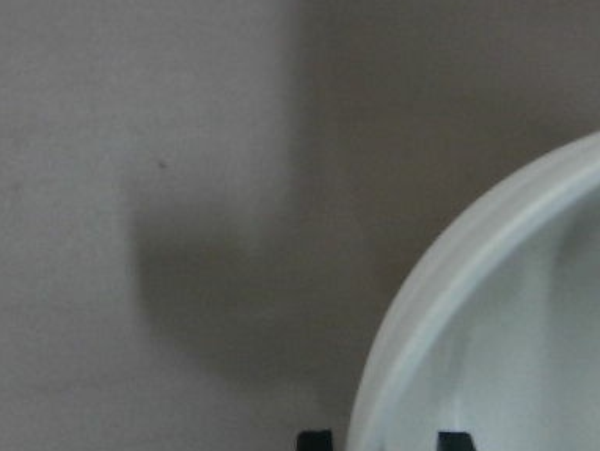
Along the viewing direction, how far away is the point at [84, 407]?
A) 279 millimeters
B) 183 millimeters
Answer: B
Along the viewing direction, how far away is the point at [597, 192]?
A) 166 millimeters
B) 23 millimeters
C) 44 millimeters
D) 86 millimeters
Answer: A
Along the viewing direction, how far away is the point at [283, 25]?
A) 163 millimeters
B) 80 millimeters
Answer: A
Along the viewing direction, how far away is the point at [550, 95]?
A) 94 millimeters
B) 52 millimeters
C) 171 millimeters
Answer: C
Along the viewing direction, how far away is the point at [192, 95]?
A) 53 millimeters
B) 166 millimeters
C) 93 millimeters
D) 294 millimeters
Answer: B
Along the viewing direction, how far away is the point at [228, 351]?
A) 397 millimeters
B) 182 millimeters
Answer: B
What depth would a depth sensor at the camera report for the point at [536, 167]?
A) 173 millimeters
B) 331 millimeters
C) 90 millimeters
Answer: A
